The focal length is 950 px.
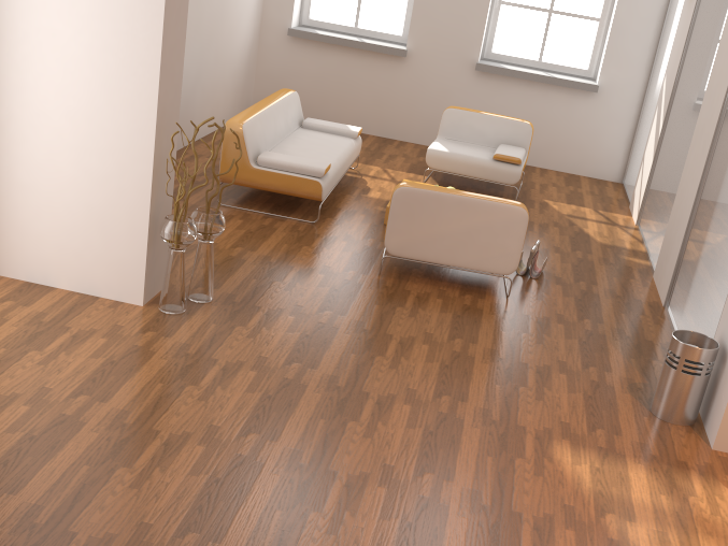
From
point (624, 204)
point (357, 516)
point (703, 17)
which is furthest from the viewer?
point (624, 204)

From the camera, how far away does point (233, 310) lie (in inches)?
218

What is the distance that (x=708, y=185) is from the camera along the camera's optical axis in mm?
6310

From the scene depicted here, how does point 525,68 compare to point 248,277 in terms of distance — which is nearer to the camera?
point 248,277

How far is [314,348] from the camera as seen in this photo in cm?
521

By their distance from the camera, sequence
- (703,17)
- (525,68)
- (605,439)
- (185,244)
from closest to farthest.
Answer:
1. (605,439)
2. (185,244)
3. (703,17)
4. (525,68)

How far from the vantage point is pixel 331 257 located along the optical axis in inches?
264

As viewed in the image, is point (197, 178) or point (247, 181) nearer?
point (247, 181)

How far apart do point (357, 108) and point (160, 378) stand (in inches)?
266

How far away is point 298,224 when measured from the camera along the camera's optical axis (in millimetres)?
7310

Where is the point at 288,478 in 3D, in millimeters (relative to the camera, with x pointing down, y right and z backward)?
(859, -314, -3951)

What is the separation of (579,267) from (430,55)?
4033mm

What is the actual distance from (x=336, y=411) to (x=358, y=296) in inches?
62.4

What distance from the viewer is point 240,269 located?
20.3 ft

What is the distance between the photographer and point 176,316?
210 inches

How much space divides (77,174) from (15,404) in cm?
152

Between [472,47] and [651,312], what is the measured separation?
4737 mm

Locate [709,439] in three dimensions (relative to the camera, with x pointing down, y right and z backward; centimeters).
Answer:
(86, 179, -489)

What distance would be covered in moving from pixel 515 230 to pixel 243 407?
8.37 ft

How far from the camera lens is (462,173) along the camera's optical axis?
8982 millimetres

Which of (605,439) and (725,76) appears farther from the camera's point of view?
(725,76)

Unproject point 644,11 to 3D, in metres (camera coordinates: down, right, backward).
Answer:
(-2.73, 2.93, -10.02)

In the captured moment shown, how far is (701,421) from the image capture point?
5.09 m
